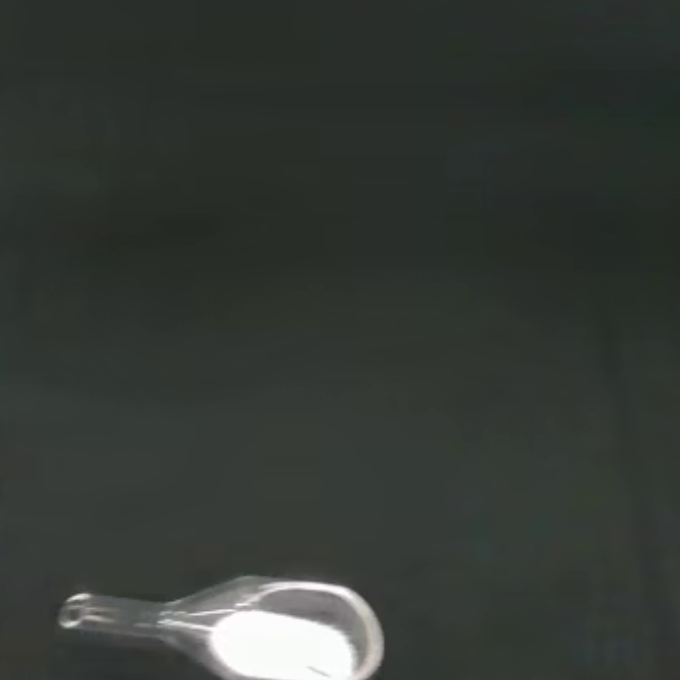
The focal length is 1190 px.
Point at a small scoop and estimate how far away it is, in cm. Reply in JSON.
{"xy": [285, 635], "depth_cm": 40.8}
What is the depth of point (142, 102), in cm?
59.0
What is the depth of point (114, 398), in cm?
47.4
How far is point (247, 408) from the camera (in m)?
0.474
